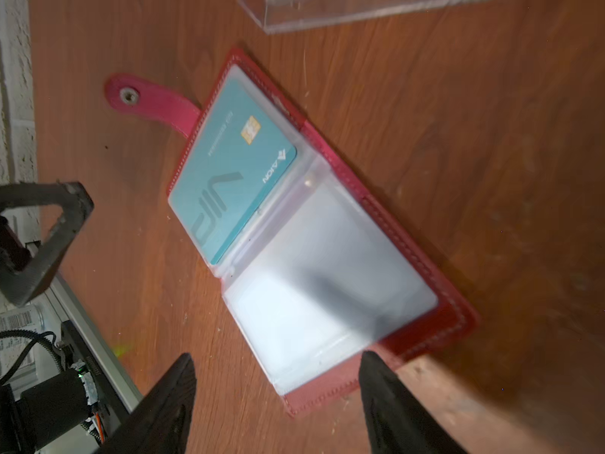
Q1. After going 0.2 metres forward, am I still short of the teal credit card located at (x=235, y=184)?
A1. No.

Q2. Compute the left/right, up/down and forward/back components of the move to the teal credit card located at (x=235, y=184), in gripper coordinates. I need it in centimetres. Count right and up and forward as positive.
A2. (-2.1, 4.2, 6.9)

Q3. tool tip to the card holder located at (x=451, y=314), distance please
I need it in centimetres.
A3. 6.7

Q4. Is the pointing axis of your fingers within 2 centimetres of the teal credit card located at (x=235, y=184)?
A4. No.

